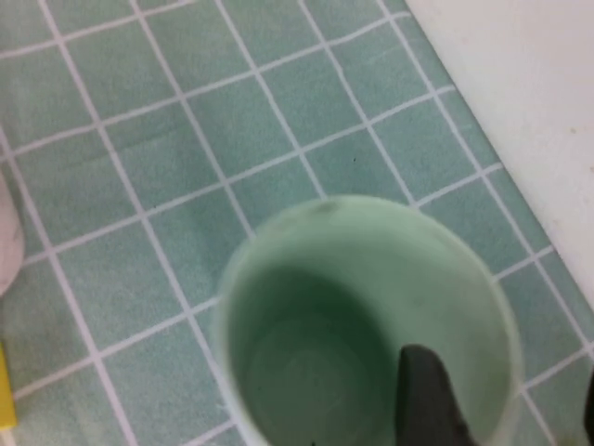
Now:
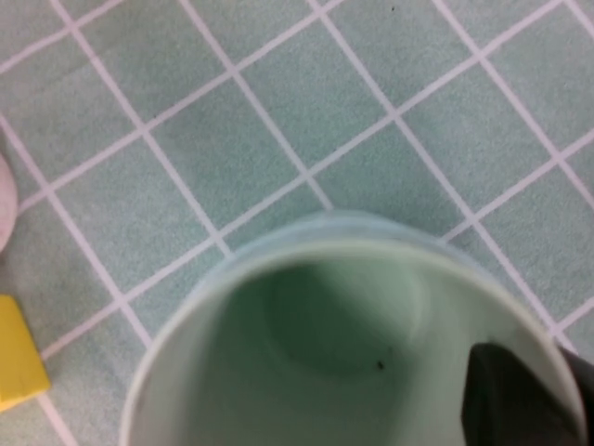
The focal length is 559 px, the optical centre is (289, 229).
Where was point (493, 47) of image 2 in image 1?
[424, 201]
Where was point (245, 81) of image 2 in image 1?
[233, 192]
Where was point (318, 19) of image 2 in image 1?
[297, 157]
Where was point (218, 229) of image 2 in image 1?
[191, 306]
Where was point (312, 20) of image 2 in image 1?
[292, 156]
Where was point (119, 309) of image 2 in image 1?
[92, 364]
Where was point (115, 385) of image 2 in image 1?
[75, 432]
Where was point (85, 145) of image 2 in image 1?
[91, 220]
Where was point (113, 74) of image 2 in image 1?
[126, 168]
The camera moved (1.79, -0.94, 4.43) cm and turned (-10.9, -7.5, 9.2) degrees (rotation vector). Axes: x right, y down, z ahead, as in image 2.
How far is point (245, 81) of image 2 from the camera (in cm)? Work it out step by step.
Same point in image 1: (233, 192)
Lens distortion: small
Corrected for the turn = (233, 192) rotated by (10.9, 7.5, -9.2) degrees = (292, 87)
Shift in x = 292 - 245 = 47 px
Pixels from centre = 292 - 289 = 3 px
Depth = (focal length × move right - pixels from centre × move ahead) / shift = (559 × 1.79 - 3 × 4.43) / 47 = (1000.61 - 13.29) / 47 = 987.32 / 47 = 21.0 cm
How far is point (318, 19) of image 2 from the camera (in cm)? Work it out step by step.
Same point in image 1: (297, 157)
Lens distortion: small
Corrected for the turn = (297, 157) rotated by (10.9, 7.5, -9.2) degrees = (351, 37)
Shift in x = 351 - 318 = 33 px
Pixels from centre = 351 - 289 = 62 px
Depth = (focal length × move right - pixels from centre × move ahead) / shift = (559 × 1.79 - 62 × 4.43) / 33 = (1000.61 - 274.66) / 33 = 725.95 / 33 = 22.0 cm
